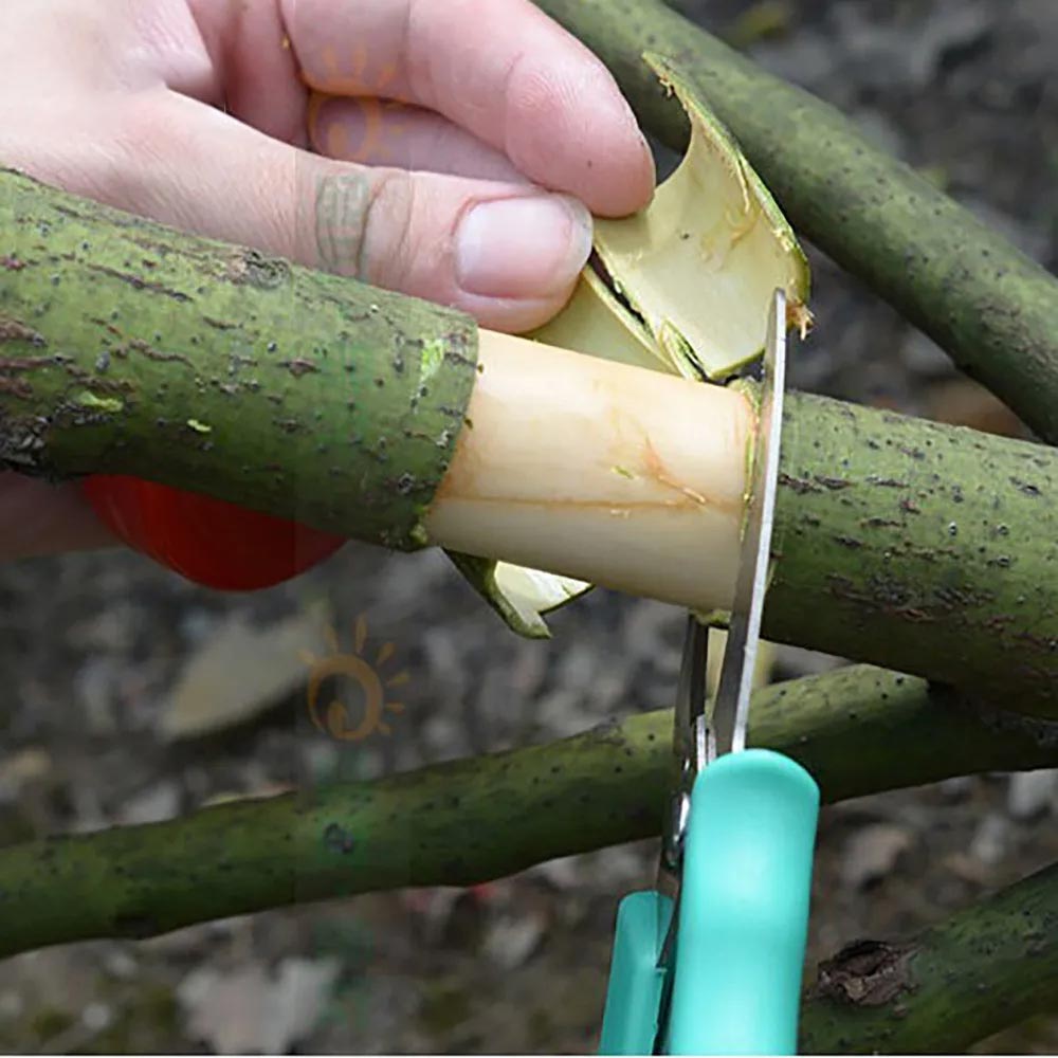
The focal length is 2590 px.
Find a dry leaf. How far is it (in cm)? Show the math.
Location: (239, 674)
Endpoints: (161, 729), (324, 615)
Size in pixels = √((324 - 161)² + (729 - 615)²) = 199 px
Real size ≈ 5.1 cm
Depth = focal length · real size / size in pixels = 2590 · 5.1 / 199 = 66.4 cm
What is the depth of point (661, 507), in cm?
32.4
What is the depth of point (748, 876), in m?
0.287
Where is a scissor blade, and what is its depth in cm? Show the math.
Location: (754, 550)
Endpoints: (729, 750), (783, 293)
Size in pixels = √((783 - 729)² + (750 - 293)²) = 460 px
Real size ≈ 5.6 cm
Depth = focal length · real size / size in pixels = 2590 · 5.6 / 460 = 31.5 cm
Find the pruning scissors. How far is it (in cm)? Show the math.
Location: (722, 835)
Endpoints: (700, 1052), (780, 290)
Size in pixels = √((780 - 700)² + (1052 - 290)²) = 766 px
Real size ≈ 8.5 cm
Depth = focal length · real size / size in pixels = 2590 · 8.5 / 766 = 28.7 cm
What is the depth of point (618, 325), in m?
0.371
